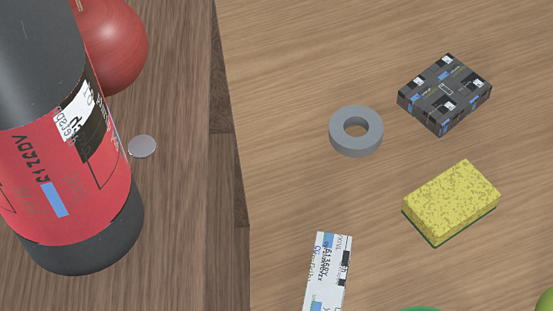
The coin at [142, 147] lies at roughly 52.7 centimetres from the camera.
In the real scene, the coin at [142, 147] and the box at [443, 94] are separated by 55.7 centimetres, point to point.
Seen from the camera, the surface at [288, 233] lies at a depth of 92.6 centimetres.
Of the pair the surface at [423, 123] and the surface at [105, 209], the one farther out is the surface at [423, 123].
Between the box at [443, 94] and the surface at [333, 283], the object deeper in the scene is the box at [443, 94].
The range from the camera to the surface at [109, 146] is 41.9 centimetres.
